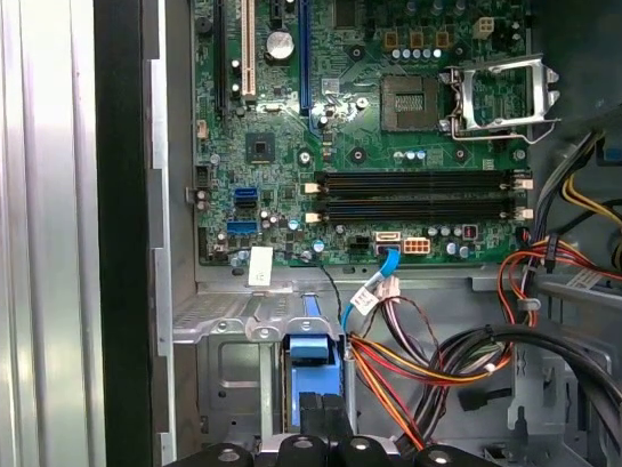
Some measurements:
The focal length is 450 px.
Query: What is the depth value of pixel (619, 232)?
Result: Around 13.7 in.
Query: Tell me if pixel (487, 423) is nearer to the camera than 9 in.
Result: Nope.
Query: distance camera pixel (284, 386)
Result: Around 7.7 in.
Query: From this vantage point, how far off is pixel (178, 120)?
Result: Around 11.7 in.
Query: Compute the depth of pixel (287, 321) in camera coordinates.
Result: Around 7.8 in.
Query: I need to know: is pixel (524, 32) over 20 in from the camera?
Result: Nope.
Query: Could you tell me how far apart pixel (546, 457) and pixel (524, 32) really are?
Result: Around 11.9 in.
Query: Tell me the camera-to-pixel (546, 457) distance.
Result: Around 12.4 in.
